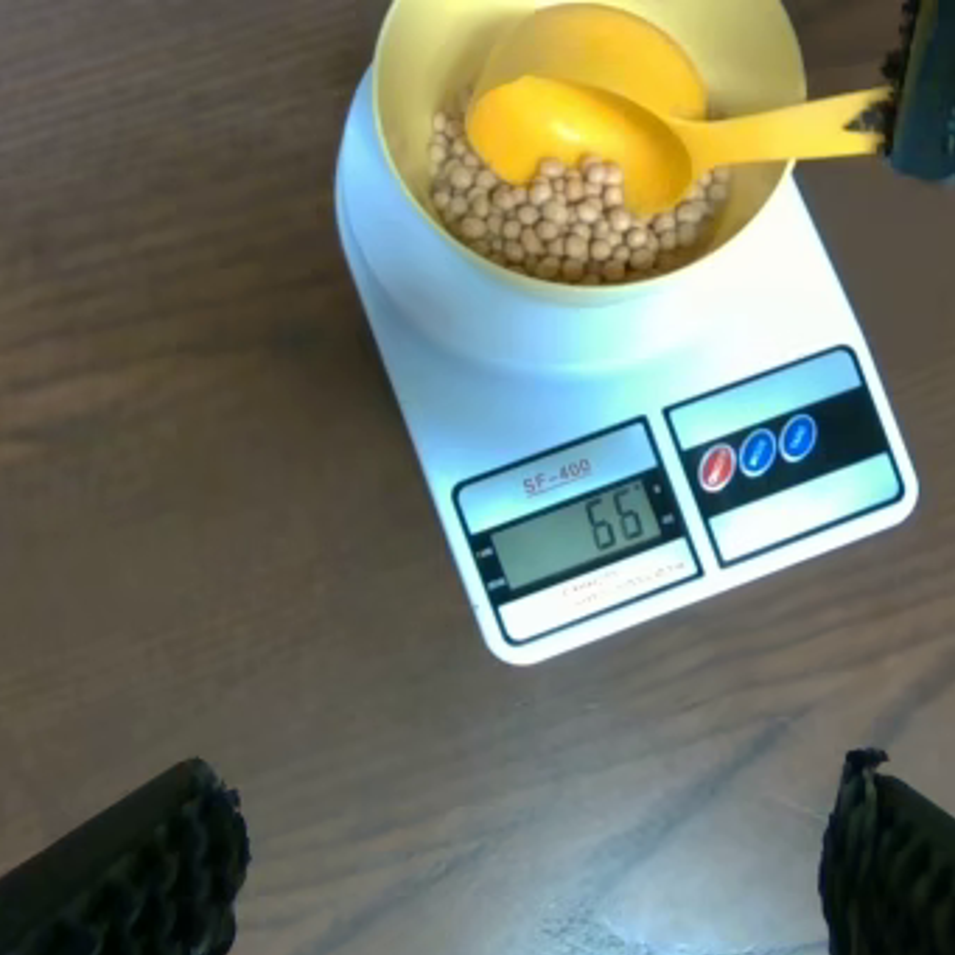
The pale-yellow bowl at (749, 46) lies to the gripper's right.
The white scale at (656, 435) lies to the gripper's right.
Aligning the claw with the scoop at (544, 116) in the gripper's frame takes 0.1 cm to the right and 5.9 cm up.
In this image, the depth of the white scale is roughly 29.5 cm.
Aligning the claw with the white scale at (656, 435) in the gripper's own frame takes 3.7 cm to the right and 3.7 cm down.
